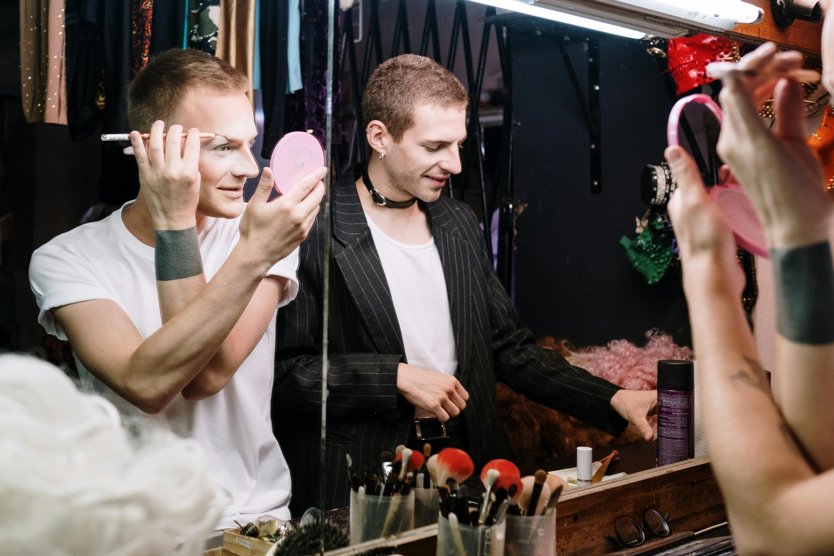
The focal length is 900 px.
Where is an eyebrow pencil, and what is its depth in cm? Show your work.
Pixel: (146, 136)
Endpoints: (102, 137), (216, 135)
Apparent span = sqrt((216 - 102)^2 + (137 - 135)^2) = 114 px
Real span: about 13.9 cm
Depth = focal length * real span / apparent span = 900 * 13.9 / 114 = 109.7 cm
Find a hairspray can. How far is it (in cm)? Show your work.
Pixel: (676, 411)
Endpoints: (675, 462), (676, 360)
Apparent span = sqrt((676 - 675)^2 + (462 - 360)^2) = 102 px
Real span: about 18.6 cm
Depth = focal length * real span / apparent span = 900 * 18.6 / 102 = 164.1 cm
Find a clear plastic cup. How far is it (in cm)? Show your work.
Pixel: (379, 515)
Endpoints: (350, 521), (414, 508)
Apparent span = sqrt((414 - 350)^2 + (521 - 508)^2) = 65 px
Real span: about 9.0 cm
Depth = focal length * real span / apparent span = 900 * 9.0 / 65 = 124.6 cm
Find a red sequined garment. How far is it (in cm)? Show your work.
Pixel: (698, 58)
Endpoints: (670, 71), (740, 42)
Apparent span = sqrt((740 - 670)^2 + (71 - 42)^2) = 76 px
Real span: about 14.7 cm
Depth = focal length * real span / apparent span = 900 * 14.7 / 76 = 174.1 cm
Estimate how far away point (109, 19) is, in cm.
115.9
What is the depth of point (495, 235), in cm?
170.4
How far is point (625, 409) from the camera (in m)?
1.72
